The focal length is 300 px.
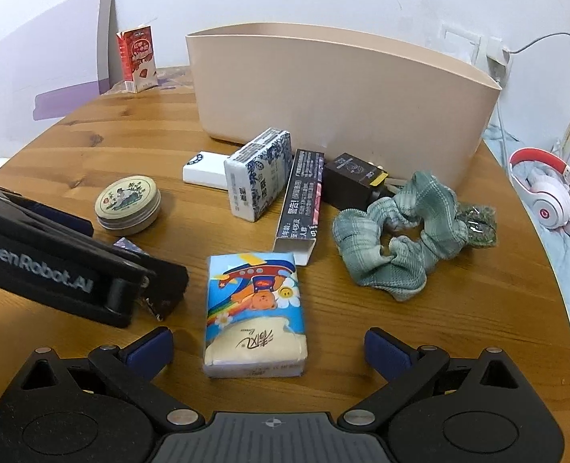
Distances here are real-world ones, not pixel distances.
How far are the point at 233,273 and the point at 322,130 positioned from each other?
6.04 inches

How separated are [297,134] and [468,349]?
0.711 ft

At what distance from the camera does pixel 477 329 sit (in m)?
0.156

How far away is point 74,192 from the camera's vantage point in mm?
245

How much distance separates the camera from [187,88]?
0.471 meters

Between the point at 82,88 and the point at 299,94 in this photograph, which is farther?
the point at 82,88

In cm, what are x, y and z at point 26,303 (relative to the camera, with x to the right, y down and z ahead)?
(-18.7, 4.7, 15.1)

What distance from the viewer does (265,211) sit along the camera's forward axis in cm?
22.7

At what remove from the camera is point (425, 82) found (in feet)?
0.590

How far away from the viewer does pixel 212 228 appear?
0.694ft

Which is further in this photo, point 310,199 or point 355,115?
point 355,115

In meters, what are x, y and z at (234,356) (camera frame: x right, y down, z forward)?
(-0.022, 0.054, 0.121)

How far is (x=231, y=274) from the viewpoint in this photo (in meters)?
0.154

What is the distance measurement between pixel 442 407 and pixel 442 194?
0.142 metres

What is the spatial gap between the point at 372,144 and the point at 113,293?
8.61 inches

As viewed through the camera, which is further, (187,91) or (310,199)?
(187,91)

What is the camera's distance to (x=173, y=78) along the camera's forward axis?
0.537 meters

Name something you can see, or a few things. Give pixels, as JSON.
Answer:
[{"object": "Hello Kitty box", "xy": [129, 244]}]
